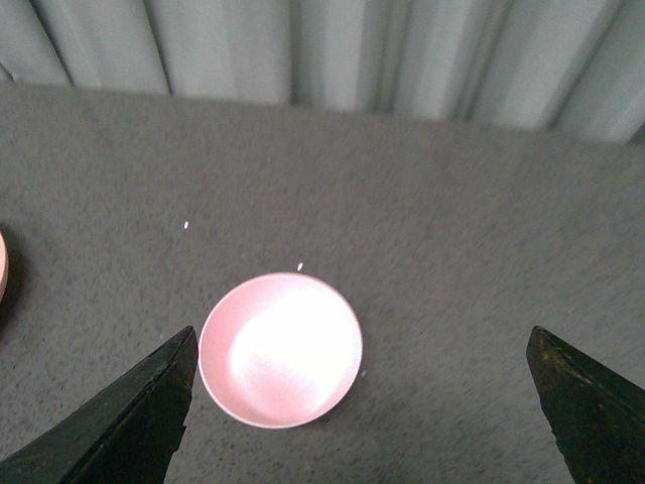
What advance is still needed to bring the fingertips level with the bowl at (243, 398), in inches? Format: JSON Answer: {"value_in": 5.2}
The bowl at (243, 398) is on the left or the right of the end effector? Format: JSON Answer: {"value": "left"}
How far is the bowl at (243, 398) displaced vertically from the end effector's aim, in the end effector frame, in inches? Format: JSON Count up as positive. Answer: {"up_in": -7.4}
